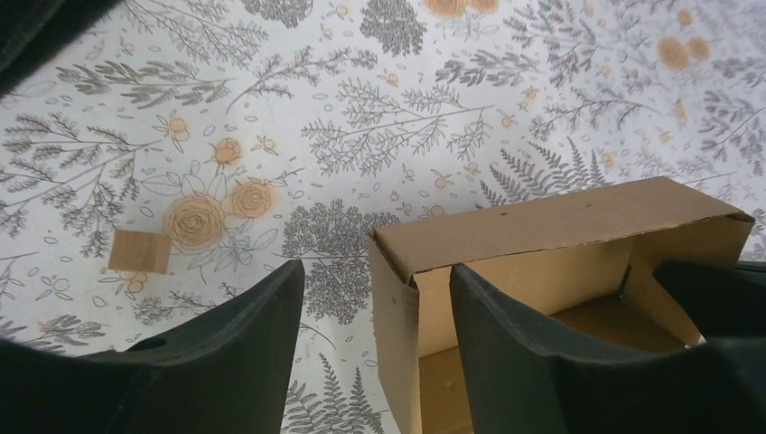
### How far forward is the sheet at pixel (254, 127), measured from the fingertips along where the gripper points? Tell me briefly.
15.7 centimetres or so.

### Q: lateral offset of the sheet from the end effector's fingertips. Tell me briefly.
About 9.5 centimetres left, I think.

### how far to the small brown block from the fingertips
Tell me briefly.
Approximately 16.8 centimetres.

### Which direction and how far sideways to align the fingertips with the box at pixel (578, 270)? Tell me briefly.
Should be 12.2 centimetres right.

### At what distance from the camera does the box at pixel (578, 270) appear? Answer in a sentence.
Its depth is about 24.0 centimetres.

